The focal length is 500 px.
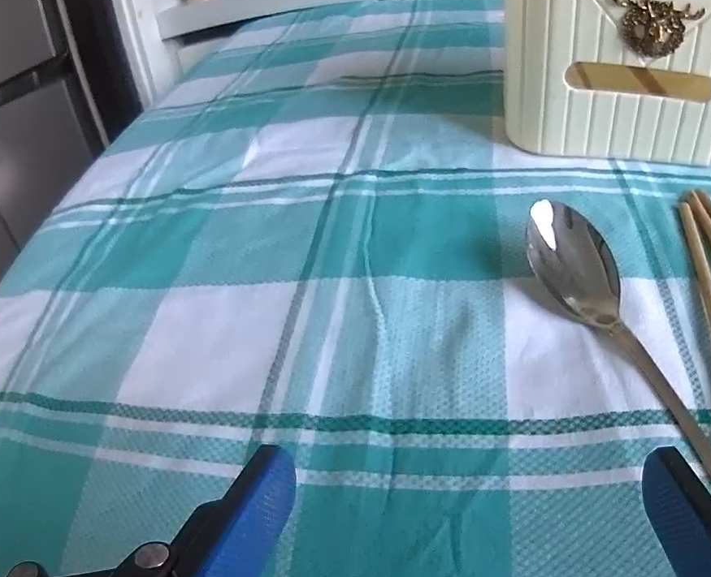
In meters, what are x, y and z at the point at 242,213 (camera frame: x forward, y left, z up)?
(0.285, 0.066, 0.043)

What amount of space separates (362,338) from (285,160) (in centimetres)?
16.7

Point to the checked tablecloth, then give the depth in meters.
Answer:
[324, 348], 0.201 meters

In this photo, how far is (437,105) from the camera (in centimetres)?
34.5

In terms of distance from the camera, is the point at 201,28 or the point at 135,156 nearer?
the point at 135,156

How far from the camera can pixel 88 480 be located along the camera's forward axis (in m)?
0.174

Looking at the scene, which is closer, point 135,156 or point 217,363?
point 217,363

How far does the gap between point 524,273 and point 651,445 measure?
9.5 cm

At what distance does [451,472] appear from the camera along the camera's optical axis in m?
0.153

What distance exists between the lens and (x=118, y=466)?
0.177 m

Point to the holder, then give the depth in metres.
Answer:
(629, 56), 0.221 metres

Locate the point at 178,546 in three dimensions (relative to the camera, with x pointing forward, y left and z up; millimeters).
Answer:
(79, 34, -45)

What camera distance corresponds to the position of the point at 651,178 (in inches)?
9.79

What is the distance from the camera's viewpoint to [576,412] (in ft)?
0.519

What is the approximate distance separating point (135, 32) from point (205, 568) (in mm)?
815

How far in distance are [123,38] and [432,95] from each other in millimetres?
592

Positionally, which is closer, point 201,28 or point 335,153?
point 335,153

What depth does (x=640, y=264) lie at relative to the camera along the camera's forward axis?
203mm

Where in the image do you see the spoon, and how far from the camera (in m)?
(572,267), 0.189 m

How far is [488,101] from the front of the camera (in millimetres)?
342
